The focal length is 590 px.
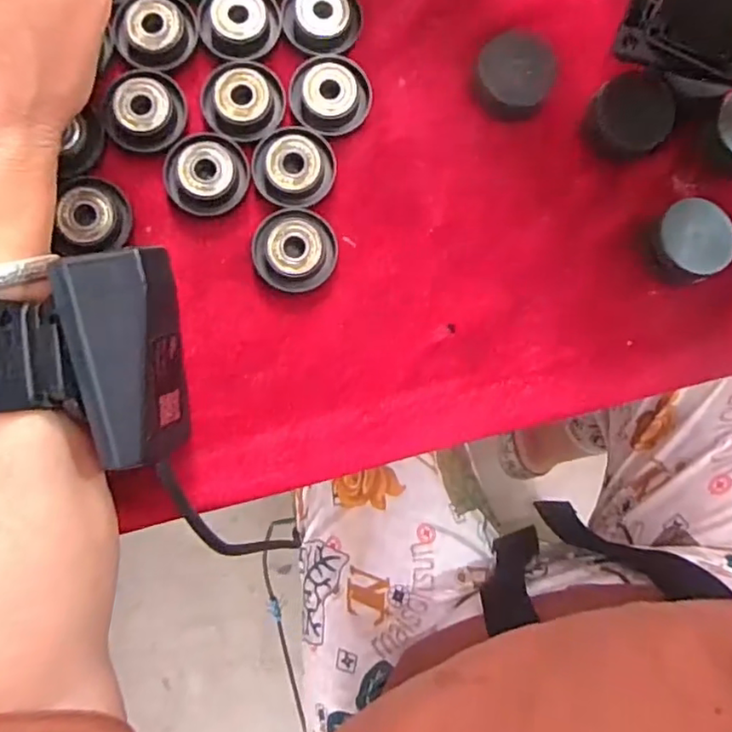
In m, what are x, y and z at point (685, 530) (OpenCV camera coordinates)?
(0.221, 0.114, 0.408)

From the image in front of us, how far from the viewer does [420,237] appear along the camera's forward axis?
0.245 metres

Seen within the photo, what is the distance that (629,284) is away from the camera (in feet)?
0.819

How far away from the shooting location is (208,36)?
0.241m

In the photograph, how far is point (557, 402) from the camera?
0.806 feet

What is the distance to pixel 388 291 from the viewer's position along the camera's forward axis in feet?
0.789

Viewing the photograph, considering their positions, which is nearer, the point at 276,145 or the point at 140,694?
the point at 276,145

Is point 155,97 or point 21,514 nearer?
point 21,514

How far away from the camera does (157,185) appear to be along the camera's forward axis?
238mm

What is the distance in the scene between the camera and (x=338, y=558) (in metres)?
0.374

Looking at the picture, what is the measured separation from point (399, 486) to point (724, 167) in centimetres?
24.1

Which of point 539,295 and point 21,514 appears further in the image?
point 539,295

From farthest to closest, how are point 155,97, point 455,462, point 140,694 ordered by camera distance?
point 140,694 > point 455,462 > point 155,97

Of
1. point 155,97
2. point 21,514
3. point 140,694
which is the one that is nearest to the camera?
point 21,514

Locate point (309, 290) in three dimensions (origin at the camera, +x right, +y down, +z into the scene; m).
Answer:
(-0.023, -0.030, 0.237)

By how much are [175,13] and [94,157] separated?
67 millimetres

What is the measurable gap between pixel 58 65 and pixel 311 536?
0.963ft

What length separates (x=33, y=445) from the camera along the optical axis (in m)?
0.191

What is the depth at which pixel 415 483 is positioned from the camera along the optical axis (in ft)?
1.240

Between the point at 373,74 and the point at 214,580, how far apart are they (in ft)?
2.869

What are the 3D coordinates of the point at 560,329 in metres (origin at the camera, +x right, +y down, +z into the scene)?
(0.081, -0.015, 0.246)

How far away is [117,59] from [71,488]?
0.171m

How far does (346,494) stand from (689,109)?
0.271m
